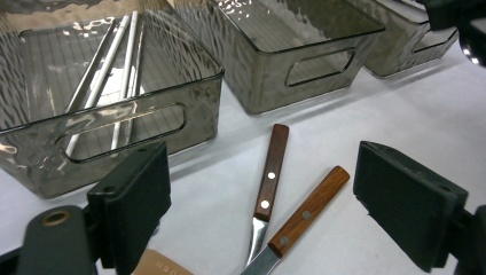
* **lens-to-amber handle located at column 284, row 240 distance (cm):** 17.7
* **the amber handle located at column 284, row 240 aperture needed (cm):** 1.5
